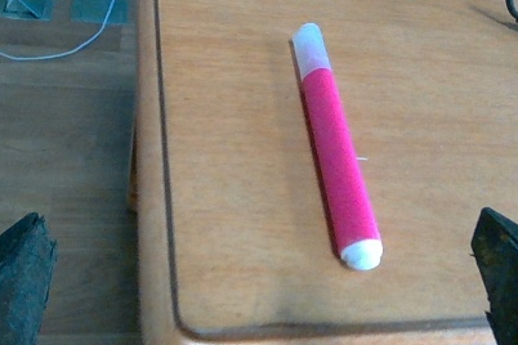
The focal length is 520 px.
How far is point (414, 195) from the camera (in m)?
0.215
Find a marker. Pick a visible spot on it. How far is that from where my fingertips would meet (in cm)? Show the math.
Where the fingertips would meet: pixel (258, 226), depth ≈ 10.2 cm
Marker: pixel (336, 146), depth ≈ 20.9 cm
Ahead = object depth − fingertip depth = 20.9 − 10.2 = 10.7 cm
Right of the fingertips ≈ 4.3 cm
Down from the fingertips ≈ -1.3 cm
Total distance = √(ahead² + right² + down²) = √(10.7² + 4.3² + (-1.3)²) = 11.6 cm
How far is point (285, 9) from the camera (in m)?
0.293
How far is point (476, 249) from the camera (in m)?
0.100
